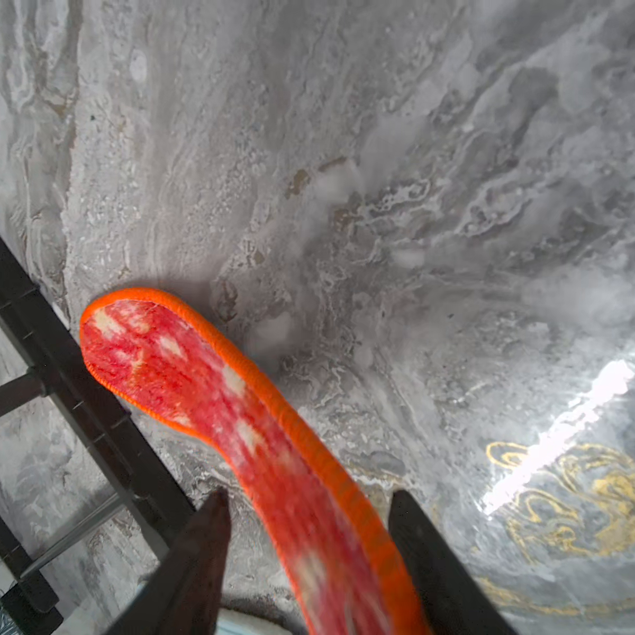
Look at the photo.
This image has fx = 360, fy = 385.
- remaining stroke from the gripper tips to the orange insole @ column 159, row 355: 0.093 metres
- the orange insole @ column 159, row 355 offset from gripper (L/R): Left: 0.081 metres
